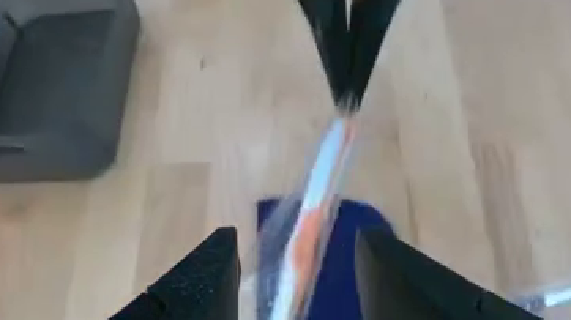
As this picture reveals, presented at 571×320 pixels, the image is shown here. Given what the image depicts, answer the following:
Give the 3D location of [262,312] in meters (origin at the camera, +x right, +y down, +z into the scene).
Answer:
(-0.015, 0.097, 0.324)

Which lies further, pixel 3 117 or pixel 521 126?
pixel 3 117

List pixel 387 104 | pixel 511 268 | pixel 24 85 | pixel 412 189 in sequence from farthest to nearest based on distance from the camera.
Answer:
pixel 24 85, pixel 387 104, pixel 412 189, pixel 511 268

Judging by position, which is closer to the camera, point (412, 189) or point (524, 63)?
point (412, 189)

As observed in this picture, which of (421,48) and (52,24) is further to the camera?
(52,24)

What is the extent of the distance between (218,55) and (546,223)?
271mm

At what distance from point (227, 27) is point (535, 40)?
0.244 metres

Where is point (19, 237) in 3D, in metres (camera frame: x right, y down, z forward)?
(-0.197, 0.057, 0.363)

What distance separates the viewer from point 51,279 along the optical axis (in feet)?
1.134

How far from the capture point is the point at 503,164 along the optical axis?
35.8cm

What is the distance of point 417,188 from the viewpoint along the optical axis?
35.5 cm

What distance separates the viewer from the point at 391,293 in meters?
0.086

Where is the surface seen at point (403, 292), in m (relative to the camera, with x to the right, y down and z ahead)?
(0.018, 0.021, 0.081)

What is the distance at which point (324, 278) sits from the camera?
0.330 m

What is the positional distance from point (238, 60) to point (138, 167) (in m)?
0.121

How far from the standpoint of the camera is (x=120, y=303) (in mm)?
334

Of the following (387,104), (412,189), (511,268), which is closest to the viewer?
(511,268)

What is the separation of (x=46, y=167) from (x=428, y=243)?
0.867ft

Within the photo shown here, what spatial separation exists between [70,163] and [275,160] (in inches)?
5.75

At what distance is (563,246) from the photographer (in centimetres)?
32.9

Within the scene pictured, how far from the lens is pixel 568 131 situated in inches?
14.37

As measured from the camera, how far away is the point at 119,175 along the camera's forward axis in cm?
37.9

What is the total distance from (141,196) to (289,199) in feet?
0.359
